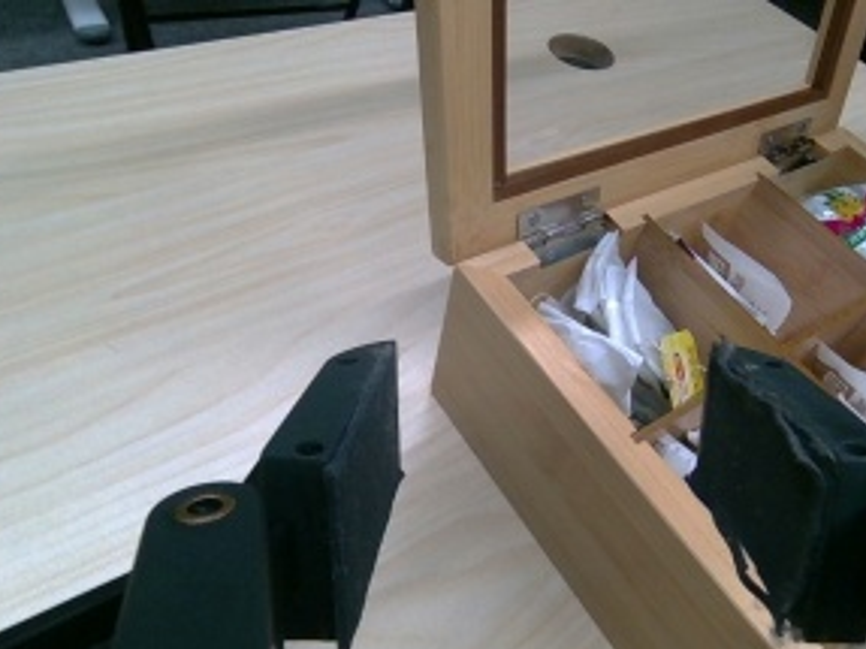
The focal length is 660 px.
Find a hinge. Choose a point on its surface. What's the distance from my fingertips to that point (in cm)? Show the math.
Where the fingertips would meet: at (553, 405), depth ≈ 11.4 cm
Hinge: at (562, 224), depth ≈ 23.4 cm
Ahead = object depth - fingertip depth = 23.4 - 11.4 = 12.0 cm
Right of the fingertips ≈ 1.4 cm
Down from the fingertips ≈ -5.7 cm
Total distance = sqrt(ahead^2 + right^2 + down^2) = sqrt(12.0^2 + 1.4^2 + (-5.7)^2) = 13.4 cm
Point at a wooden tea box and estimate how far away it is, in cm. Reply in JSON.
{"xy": [659, 101], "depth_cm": 44.6}
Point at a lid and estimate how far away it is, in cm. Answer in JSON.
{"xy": [598, 98], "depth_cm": 43.7}
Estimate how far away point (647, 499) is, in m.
0.175
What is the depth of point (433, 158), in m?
0.199
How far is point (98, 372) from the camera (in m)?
0.248
